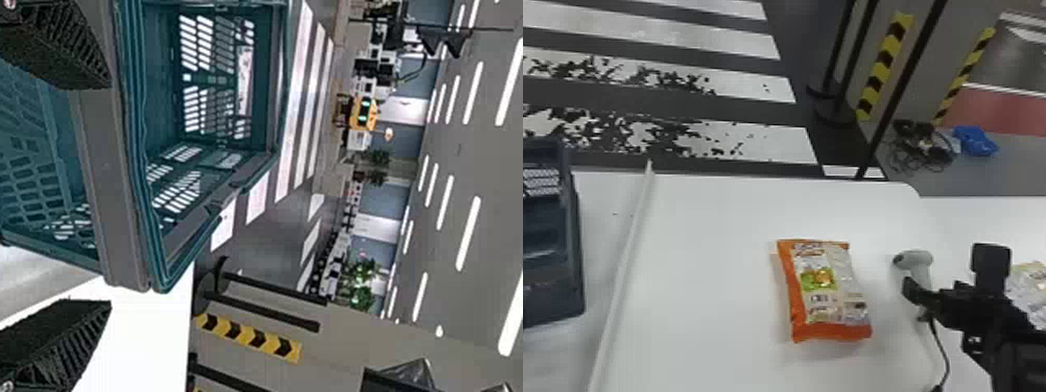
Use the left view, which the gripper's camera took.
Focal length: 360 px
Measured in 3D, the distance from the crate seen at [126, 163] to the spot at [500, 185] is 18.8 feet.
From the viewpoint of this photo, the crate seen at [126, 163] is 0.7 feet away.
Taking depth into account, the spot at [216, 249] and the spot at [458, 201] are 19.2 feet apart.
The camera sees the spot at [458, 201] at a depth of 22.6 feet.
